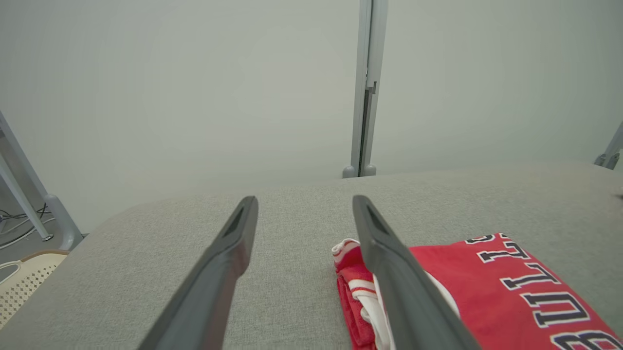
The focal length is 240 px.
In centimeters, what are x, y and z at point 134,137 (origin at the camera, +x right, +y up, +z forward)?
(-51.6, 13.9, 67.0)

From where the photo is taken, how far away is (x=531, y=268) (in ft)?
0.73

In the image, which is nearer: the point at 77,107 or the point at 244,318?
the point at 244,318

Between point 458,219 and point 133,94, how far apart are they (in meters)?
0.80

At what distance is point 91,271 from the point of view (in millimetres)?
292

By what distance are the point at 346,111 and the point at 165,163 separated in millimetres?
579

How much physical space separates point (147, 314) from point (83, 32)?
701 millimetres

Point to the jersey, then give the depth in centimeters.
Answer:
(511, 291), 20.2 centimeters

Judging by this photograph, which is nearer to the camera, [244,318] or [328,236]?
[244,318]

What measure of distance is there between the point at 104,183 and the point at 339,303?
2.774ft

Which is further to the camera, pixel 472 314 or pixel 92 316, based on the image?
pixel 92 316

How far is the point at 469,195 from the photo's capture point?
0.40 m

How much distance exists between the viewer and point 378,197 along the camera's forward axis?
0.40 m

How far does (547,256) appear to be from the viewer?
0.902 feet

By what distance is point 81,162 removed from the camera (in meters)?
0.68

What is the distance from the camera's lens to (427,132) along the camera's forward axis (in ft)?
2.58

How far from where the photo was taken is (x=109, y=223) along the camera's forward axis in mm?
397

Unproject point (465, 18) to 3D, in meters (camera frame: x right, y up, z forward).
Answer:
(0.418, 0.460, 0.632)
